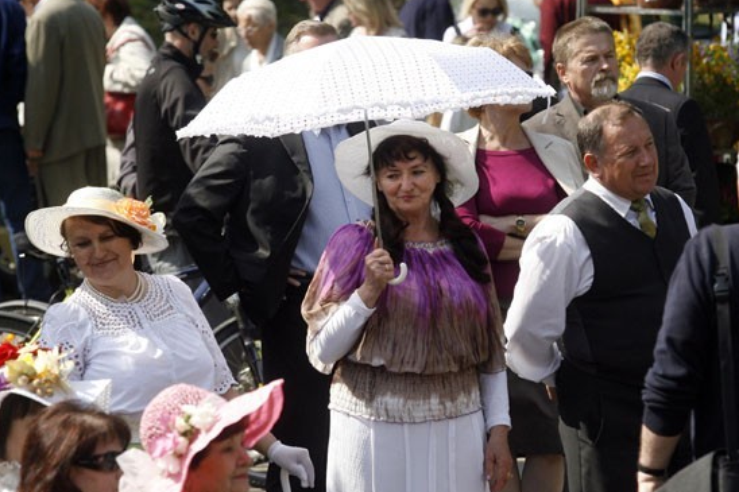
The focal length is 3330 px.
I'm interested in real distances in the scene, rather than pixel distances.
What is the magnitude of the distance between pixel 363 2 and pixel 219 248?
896 centimetres

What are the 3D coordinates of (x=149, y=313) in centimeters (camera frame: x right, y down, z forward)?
(-72, 22, 1095)

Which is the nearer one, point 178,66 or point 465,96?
point 465,96

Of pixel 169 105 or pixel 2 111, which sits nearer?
pixel 169 105

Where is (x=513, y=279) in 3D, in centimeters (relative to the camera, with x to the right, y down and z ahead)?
(58, 14, 1347)

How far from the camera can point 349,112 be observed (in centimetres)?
1060

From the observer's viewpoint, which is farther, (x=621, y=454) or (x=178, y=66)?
(x=178, y=66)

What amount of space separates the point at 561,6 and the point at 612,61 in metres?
10.1

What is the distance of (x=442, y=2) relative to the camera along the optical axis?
25.2m

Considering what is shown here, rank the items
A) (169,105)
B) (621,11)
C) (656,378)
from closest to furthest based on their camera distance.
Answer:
(656,378) < (169,105) < (621,11)

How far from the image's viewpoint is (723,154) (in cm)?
1904

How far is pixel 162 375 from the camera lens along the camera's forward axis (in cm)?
1069

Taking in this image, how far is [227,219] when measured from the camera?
43.0ft

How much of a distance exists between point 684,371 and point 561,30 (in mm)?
6702

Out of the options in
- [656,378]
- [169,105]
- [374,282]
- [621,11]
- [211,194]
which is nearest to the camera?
[656,378]

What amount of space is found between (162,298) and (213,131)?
2.52 ft

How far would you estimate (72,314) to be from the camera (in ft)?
35.2

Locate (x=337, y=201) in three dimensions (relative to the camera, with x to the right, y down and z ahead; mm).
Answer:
(-122, -171, 12815)

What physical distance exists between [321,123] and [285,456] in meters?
1.05

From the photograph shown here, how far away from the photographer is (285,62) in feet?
36.3

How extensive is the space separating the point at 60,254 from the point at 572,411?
201cm

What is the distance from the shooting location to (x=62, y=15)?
2232 cm

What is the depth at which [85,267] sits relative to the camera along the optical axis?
11066 mm
